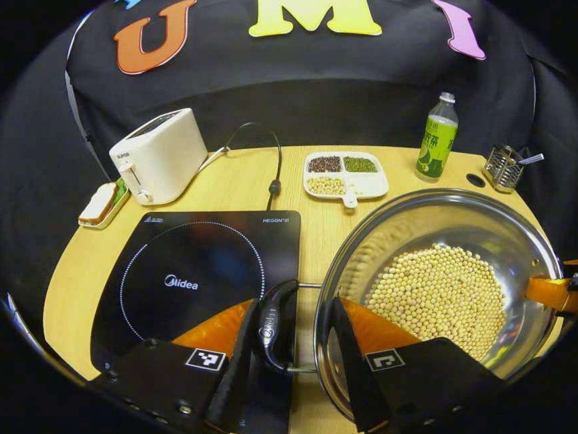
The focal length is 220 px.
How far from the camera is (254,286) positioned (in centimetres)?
20.8

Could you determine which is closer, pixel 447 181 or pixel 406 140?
pixel 447 181

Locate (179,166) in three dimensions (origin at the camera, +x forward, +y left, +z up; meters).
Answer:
(0.393, 0.228, 0.117)

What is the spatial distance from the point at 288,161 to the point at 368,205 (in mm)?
218

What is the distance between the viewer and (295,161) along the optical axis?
462mm

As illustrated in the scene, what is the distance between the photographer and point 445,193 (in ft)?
0.56

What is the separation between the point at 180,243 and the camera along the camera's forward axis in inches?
10.07

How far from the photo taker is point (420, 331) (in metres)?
0.14

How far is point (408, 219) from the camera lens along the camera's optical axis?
17.7 cm

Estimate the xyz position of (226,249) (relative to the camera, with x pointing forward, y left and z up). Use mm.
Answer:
(245, 74, -44)

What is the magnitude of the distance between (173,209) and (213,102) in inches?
13.66

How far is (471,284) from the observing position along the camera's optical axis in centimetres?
15.5

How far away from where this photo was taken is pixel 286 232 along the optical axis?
0.854 feet

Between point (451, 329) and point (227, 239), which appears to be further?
point (227, 239)

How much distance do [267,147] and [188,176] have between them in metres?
0.25

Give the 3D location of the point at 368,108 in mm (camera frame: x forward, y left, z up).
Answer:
(481, -209, 332)

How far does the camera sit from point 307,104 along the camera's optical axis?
1.592ft

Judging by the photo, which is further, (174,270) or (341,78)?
(341,78)

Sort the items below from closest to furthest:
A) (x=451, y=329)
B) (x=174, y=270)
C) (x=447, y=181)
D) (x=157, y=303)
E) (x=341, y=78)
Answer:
(x=451, y=329)
(x=157, y=303)
(x=174, y=270)
(x=447, y=181)
(x=341, y=78)

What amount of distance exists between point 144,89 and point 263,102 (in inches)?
15.25

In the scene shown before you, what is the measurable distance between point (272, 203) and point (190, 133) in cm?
27.9

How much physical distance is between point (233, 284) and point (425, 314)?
19.4cm

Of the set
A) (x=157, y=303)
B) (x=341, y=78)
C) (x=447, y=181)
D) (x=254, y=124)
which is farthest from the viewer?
(x=254, y=124)
